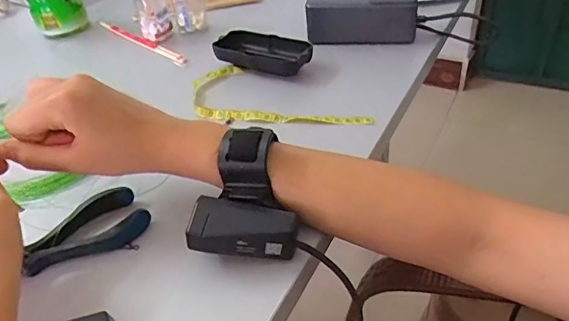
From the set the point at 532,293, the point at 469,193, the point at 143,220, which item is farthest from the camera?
the point at 143,220

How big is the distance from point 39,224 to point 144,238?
91 mm

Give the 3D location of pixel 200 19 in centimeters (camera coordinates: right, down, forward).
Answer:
(-10.5, -17.9, 59.9)

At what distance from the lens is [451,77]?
53.76 inches

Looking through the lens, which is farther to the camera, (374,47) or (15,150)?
(374,47)

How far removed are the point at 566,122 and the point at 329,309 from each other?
946 millimetres

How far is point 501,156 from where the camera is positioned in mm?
1370

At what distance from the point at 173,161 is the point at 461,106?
4.031 ft

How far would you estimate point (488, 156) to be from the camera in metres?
1.409

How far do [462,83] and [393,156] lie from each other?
322mm

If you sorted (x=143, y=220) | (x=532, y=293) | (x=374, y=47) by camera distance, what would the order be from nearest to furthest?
(x=532, y=293) → (x=143, y=220) → (x=374, y=47)

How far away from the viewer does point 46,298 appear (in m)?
0.316

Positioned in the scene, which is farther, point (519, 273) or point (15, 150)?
point (15, 150)

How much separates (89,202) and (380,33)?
0.347m

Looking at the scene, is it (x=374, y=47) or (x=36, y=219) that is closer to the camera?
(x=36, y=219)

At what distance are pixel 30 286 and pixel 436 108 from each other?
1.285 meters

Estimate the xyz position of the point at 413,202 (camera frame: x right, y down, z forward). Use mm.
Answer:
(85, 27, 298)

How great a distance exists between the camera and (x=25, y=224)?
37.5 cm

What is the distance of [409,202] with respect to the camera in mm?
298

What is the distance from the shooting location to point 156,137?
326 millimetres

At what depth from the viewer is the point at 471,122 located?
1.359 m

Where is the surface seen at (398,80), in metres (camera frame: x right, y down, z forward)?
(0.145, -0.101, 0.578)

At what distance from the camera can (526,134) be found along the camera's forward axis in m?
1.276
